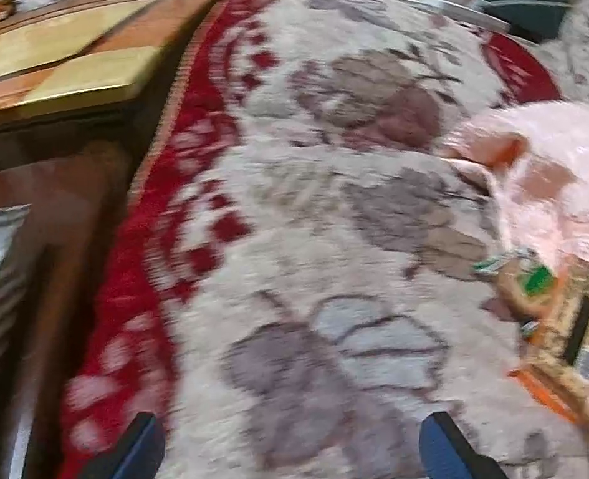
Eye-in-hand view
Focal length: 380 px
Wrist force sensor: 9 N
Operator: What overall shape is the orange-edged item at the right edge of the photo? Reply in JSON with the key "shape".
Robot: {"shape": "rectangular"}
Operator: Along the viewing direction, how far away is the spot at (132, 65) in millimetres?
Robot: 464 mm
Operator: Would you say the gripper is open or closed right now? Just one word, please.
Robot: Open
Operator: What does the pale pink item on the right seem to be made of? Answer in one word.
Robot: Fabric
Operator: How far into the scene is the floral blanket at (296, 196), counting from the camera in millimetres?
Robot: 302 mm
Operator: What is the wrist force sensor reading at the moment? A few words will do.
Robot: It reads 9 N
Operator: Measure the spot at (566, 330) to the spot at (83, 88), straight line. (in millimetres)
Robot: 559 mm
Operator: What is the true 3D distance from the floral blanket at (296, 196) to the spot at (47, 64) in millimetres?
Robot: 537 mm
